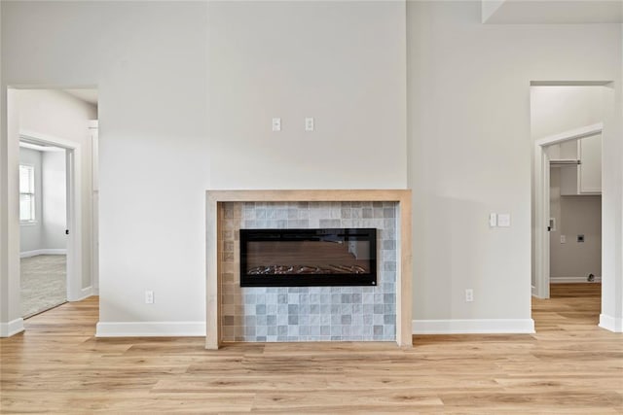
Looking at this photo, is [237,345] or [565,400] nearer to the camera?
[565,400]

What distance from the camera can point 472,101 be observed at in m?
3.78

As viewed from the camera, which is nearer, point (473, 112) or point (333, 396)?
point (333, 396)

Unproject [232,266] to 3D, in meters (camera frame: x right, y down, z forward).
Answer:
(-0.68, 0.51, 3.56)

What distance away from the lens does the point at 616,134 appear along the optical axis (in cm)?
388

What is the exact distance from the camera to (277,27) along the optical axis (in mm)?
3555

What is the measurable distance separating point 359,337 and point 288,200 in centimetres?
132

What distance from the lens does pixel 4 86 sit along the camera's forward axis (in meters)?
3.79

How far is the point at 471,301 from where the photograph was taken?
12.4 ft

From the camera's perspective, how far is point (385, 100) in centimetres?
356

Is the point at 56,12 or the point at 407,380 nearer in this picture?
the point at 407,380

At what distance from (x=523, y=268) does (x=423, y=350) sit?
4.22ft

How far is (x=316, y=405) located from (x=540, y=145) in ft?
14.6

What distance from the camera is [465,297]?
3.78 meters

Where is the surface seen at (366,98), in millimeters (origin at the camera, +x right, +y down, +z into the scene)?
(473, -939, 3559)

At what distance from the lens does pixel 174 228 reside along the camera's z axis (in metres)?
3.73

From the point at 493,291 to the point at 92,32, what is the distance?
14.2 feet

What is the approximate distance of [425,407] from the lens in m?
2.40

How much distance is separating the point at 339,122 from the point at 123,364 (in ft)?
8.37

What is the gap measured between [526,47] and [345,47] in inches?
67.0

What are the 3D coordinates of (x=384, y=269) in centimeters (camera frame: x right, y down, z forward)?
(63, 54, 357)
